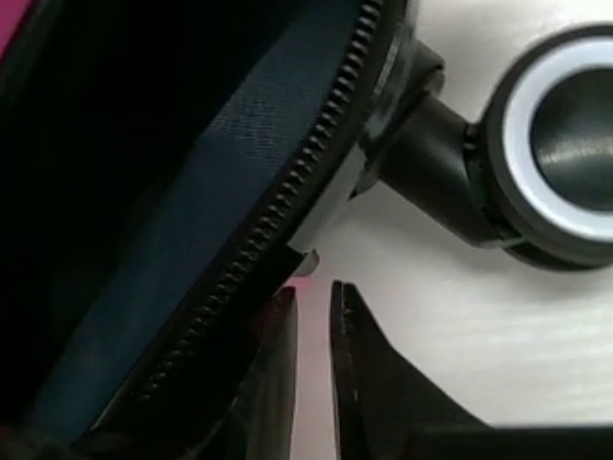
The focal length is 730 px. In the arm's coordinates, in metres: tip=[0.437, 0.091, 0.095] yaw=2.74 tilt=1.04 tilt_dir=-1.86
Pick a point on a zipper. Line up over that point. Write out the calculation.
Zipper: pixel (338, 139)
Spot straight below the gripper: (312, 303)
Error right in the picture ≈ 0.012 m
Error up in the picture ≈ 0.025 m
Picture right, in the arm's axes = (cos(yaw), sin(yaw)) = (cos(2.74), sin(2.74)) = (-0.920, 0.391)
Picture up, in the arm's axes = (-sin(yaw), cos(yaw)) = (-0.391, -0.920)
Move = error right × picture right + error up × picture up = 0.012 × (-0.920, 0.391) + 0.025 × (-0.391, -0.920) = (-0.021, -0.018) m
New position = tip + move = (0.437, 0.091) + (-0.021, -0.018) = (0.416, 0.073) m
Distance to move = √((-0.021)² + (-0.018)²) = 0.028 m
Lined up before moving (within 0.02 m)? 0.028 ≥ 0.02, so no
